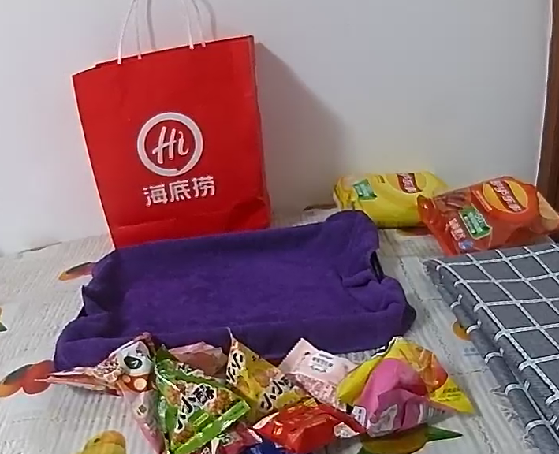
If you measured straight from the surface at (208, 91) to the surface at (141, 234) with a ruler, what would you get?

roughly 21.5 centimetres

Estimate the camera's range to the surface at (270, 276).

Close to 56.7 centimetres.

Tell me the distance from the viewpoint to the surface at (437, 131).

About 73.2 centimetres.

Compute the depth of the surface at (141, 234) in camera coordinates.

The depth is 65.8 centimetres.

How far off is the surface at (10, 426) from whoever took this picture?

It's roughly 38.8 centimetres from the lens.

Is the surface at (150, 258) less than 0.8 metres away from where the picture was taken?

yes

